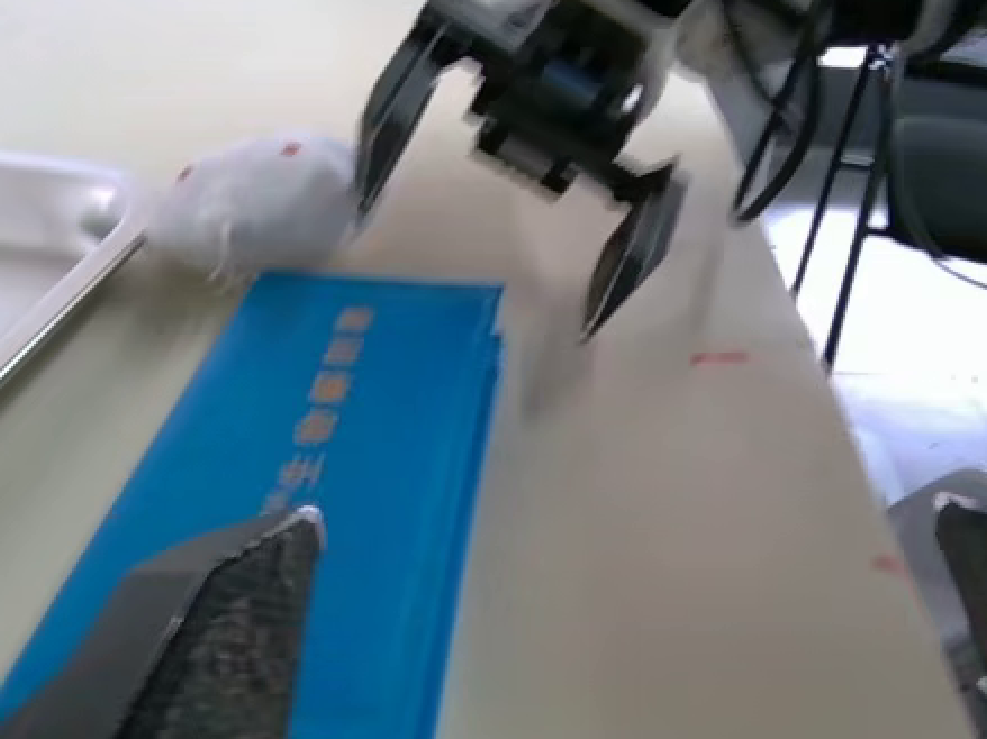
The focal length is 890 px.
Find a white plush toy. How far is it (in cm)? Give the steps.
Location: (266, 205)
Endpoints: (244, 142), (258, 271)
Span in the image = sqrt((258 - 244)^2 + (271 - 142)^2) = 130 px
Actual span: about 4.4 cm
Depth = focal length * actual span / span in the image = 890 * 4.4 / 130 = 30.1 cm
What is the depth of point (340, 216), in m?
0.300
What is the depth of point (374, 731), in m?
0.169
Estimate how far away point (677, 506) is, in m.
0.247
